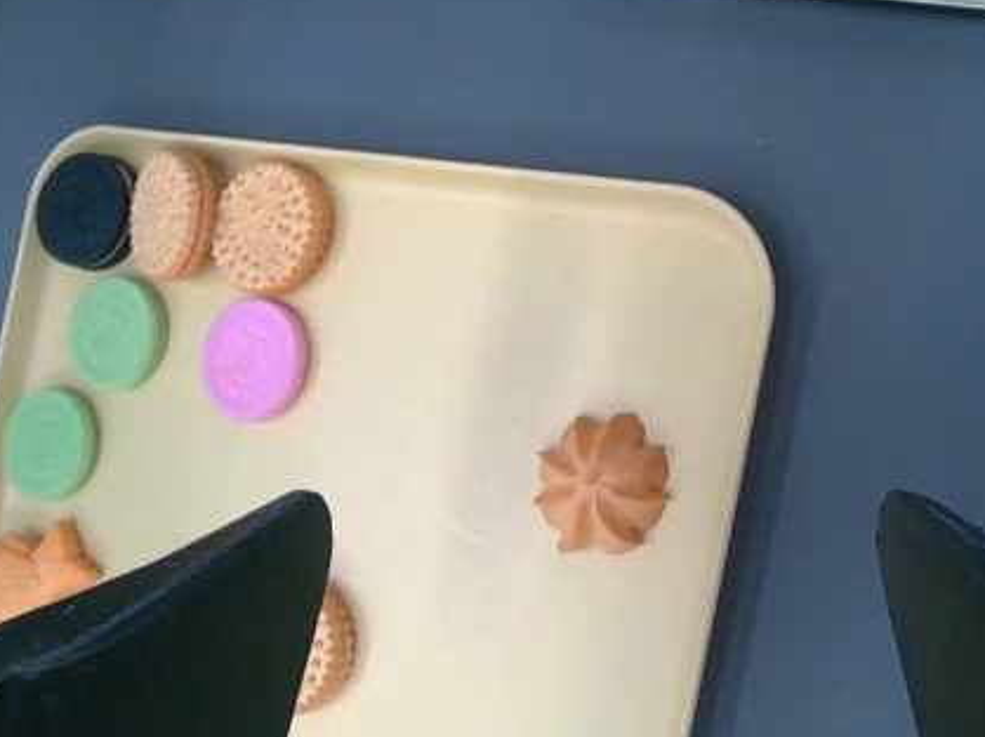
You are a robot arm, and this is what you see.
Q1. Coming at the pink disc from the side opposite the gripper: is that from the left or right in the image?
A1. left

Q2. Camera's-eye view: which sideways move, right or left, would risk hitting the pink disc?
A2. left

